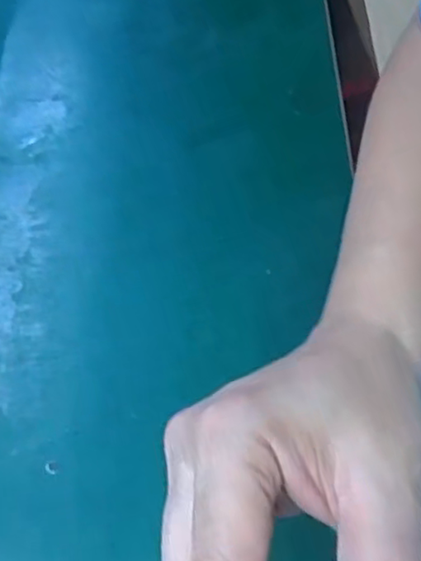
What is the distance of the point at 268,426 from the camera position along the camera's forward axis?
20.4cm

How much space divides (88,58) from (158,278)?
19.4cm

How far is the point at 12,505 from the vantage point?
325 mm

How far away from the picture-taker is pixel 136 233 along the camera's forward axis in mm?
392

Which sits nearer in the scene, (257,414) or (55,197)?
(257,414)

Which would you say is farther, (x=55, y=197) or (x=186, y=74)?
(x=186, y=74)

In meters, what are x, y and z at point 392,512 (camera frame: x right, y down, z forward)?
(0.054, 0.068, 0.198)

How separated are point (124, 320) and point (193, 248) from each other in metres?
0.061

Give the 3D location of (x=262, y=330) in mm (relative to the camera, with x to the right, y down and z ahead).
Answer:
(29, 28, 364)

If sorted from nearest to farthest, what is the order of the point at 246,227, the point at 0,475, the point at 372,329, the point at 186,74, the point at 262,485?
the point at 262,485, the point at 372,329, the point at 0,475, the point at 246,227, the point at 186,74

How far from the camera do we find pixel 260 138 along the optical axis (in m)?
0.421

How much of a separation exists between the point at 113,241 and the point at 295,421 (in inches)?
8.38

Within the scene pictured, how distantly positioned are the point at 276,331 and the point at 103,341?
9.9cm

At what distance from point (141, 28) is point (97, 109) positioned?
94 millimetres

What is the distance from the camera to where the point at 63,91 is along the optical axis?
0.444 meters

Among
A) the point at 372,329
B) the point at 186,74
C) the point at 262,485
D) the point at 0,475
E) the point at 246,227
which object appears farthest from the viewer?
the point at 186,74

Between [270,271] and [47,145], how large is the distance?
0.178 m

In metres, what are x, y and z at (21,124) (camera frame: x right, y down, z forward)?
(-0.133, -0.110, 0.429)

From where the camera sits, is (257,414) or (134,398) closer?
(257,414)

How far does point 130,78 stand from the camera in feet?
1.480

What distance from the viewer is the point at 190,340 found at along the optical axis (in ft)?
1.192

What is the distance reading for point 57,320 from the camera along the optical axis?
0.368m

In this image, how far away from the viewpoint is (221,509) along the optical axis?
0.191m
